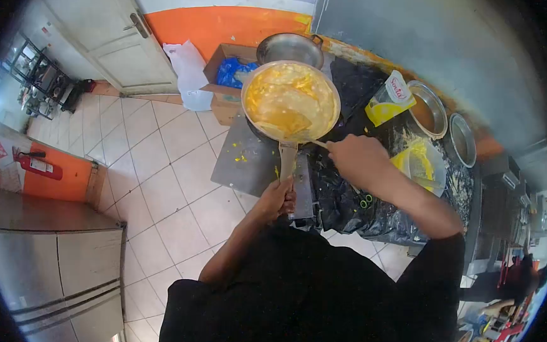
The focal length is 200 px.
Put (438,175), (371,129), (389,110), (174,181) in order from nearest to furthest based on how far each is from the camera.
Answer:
(438,175), (389,110), (371,129), (174,181)

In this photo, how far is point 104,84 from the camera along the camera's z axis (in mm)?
1370

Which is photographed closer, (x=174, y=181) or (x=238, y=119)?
(x=238, y=119)

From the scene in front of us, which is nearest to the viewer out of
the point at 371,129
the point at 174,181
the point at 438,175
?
the point at 438,175

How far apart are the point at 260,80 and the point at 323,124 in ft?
0.795

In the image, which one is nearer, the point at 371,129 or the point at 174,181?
the point at 371,129

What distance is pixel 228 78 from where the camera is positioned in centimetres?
112.5

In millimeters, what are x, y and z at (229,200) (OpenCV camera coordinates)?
(-348, 232, 1519)

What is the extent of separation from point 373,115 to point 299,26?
550mm

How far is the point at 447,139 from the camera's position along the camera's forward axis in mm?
772

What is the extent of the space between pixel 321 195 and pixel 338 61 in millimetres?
655

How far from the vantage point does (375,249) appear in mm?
1356

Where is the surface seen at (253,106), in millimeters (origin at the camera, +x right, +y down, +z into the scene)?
(-59, -197, 567)

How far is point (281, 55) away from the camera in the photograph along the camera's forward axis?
752mm

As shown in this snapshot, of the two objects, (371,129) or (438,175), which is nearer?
(438,175)

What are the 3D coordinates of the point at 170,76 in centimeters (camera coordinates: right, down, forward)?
(-78.2, -72.7, 120.2)

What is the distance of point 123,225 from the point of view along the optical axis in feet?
4.118

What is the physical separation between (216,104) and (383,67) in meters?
1.100

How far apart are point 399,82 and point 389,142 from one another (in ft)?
0.956

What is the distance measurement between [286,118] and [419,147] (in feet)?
1.540

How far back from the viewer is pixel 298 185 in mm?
653

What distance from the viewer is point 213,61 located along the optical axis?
3.285 ft

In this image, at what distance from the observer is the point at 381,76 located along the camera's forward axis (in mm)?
794
